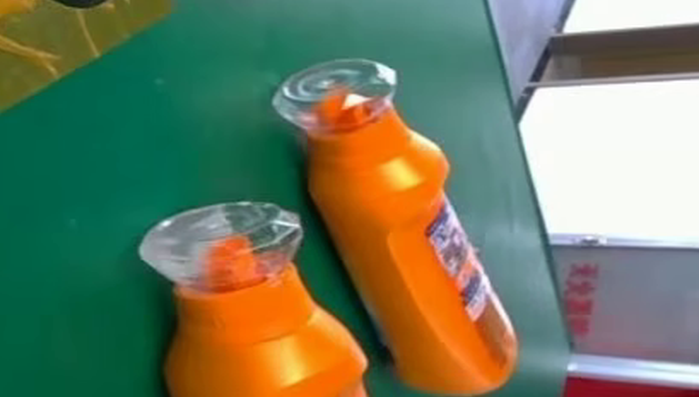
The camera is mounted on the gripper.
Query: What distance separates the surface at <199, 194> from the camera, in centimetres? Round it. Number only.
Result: 30
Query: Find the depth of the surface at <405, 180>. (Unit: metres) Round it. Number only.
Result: 0.36
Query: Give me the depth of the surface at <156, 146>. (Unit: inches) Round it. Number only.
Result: 11
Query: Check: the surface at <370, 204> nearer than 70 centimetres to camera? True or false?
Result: true
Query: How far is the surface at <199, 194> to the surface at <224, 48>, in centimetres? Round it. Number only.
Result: 7
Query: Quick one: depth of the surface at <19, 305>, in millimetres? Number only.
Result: 222
